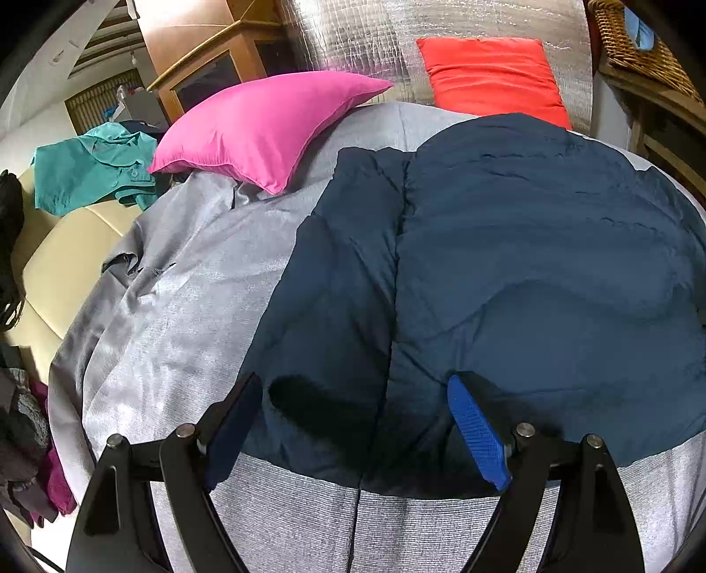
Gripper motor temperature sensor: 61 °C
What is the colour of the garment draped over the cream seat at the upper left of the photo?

Teal green

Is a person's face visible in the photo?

No

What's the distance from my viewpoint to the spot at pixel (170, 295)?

roughly 289 mm

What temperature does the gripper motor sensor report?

61 °C

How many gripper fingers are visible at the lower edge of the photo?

Two gripper fingers are visible.

